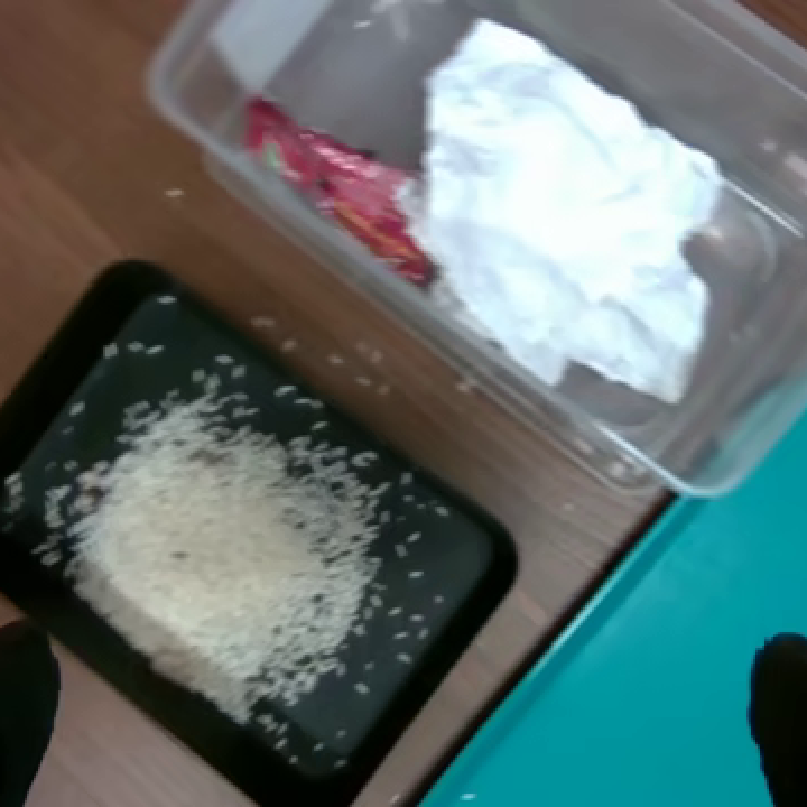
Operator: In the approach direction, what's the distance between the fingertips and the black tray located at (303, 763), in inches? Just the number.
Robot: 7.9
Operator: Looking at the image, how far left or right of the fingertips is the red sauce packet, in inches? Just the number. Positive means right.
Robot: -1.7
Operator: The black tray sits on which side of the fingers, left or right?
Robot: left
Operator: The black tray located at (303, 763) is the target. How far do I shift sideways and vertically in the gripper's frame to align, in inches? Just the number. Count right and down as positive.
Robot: -2.3, 11.0
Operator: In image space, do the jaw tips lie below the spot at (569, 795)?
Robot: no
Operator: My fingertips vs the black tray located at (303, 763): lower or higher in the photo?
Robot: higher
